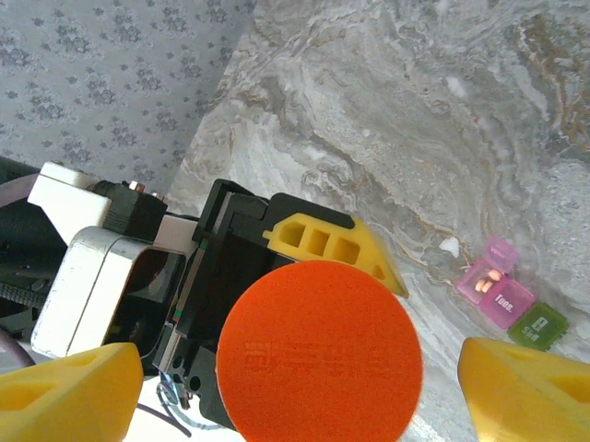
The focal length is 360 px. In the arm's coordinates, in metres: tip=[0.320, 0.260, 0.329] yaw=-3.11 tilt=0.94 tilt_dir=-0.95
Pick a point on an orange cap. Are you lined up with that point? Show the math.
Orange cap: at (319, 355)
Where the gripper would land if it went straight down: (300, 357)
Offset right in the image ≈ 0.010 m
Offset up in the image ≈ 0.002 m
Image right, in the arm's axes = (cos(yaw), sin(yaw)) = (cos(-3.11), sin(-3.11)) = (-1.000, -0.032)
Image up, in the arm's axes = (-sin(yaw), cos(yaw)) = (0.032, -1.000)
Move = offset right · image right + offset up · image up = 0.010 · (-1.000, -0.032) + 0.002 · (0.032, -1.000) = (-0.010, -0.002) m
Goal = tip + move = (0.320, 0.260) + (-0.010, -0.002) = (0.310, 0.258) m
Length of the move = √((-0.010)² + (-0.002)²) = 0.010 m
Lined up (within 0.02 m)? 0.010 < 0.02, so yes
